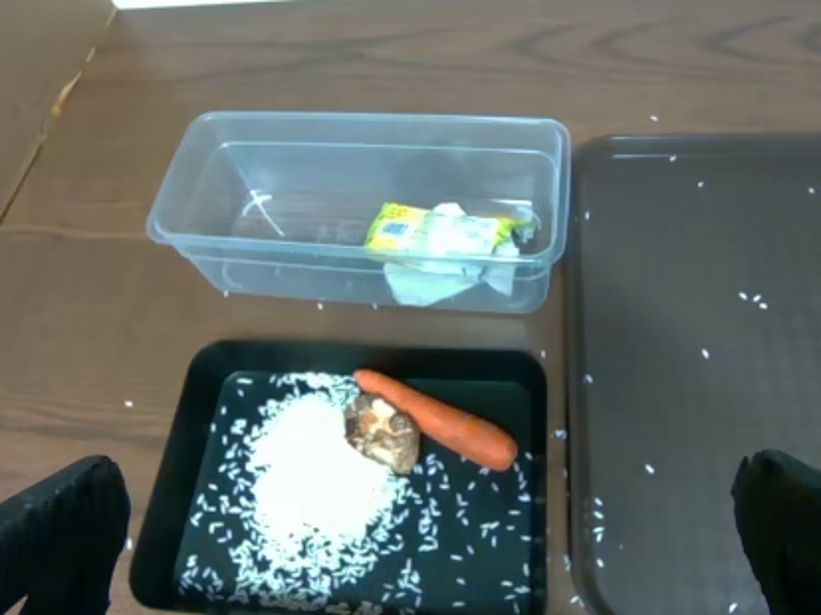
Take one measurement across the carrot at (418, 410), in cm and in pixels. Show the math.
True span ~ 13.0 cm
Opposite edges: (358, 380), (514, 458)
Apparent span = sqrt((514 - 358)**2 + (458 - 380)**2) = 174 px
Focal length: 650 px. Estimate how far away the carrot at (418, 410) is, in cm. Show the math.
Distance from the camera = focal length * true span / apparent span = 650 * 13.0 / 174 = 48.6 cm
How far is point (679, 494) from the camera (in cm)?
43.5
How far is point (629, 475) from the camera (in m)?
0.446
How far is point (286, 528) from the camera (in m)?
0.455
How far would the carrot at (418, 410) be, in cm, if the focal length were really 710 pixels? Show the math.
Distance from the camera = focal length * true span / apparent span = 710 * 13.0 / 174 = 53.0 cm
